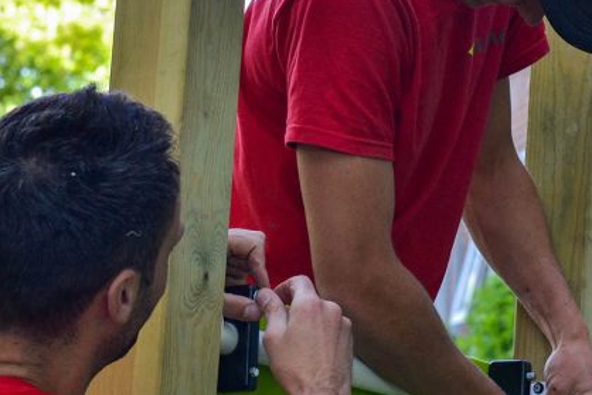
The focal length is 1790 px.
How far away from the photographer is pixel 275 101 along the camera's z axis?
2.61 m

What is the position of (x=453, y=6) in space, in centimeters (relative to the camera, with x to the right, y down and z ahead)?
(23, -28, 262)

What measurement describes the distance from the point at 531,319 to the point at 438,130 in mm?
408

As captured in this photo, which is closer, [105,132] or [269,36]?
[105,132]

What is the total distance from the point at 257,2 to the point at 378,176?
448 millimetres

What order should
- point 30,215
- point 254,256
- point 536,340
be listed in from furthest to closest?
point 536,340 > point 254,256 > point 30,215

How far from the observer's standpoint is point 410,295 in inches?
94.9

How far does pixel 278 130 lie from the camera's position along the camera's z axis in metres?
2.63

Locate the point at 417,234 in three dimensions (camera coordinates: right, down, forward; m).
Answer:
(0.18, 0.06, 2.69)

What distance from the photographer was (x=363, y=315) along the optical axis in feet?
7.85

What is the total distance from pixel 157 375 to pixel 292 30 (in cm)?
60

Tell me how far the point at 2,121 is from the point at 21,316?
22 centimetres

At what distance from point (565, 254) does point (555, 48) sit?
35 cm

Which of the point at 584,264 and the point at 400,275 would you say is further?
the point at 584,264

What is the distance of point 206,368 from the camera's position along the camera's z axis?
2.13 m

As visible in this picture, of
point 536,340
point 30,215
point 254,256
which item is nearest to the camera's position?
point 30,215

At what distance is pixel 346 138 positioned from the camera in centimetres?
235

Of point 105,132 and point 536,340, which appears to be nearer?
point 105,132

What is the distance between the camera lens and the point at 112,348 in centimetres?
203

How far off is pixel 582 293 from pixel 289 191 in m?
0.57

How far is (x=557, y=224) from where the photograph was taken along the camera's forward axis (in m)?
2.93

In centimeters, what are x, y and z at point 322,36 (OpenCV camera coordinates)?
(4, -22, 240)

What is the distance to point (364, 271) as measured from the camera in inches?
93.5
